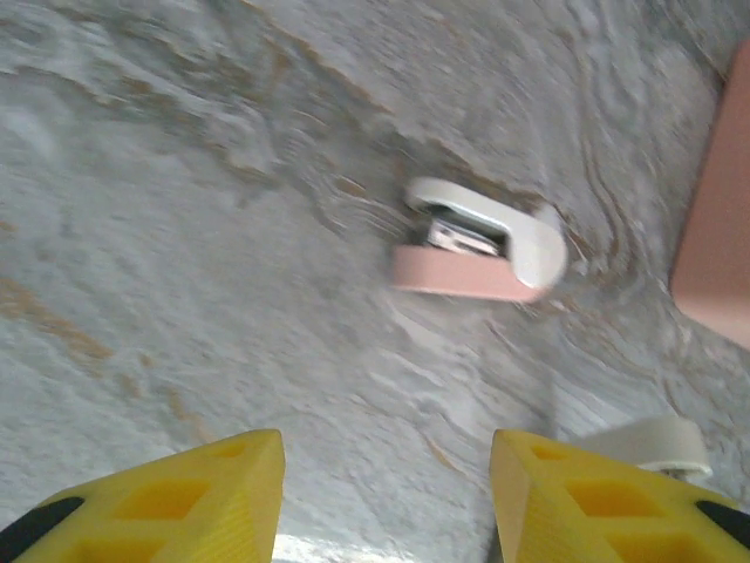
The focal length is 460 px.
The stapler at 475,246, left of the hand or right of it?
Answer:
Right
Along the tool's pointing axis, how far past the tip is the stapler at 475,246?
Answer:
0.095 m
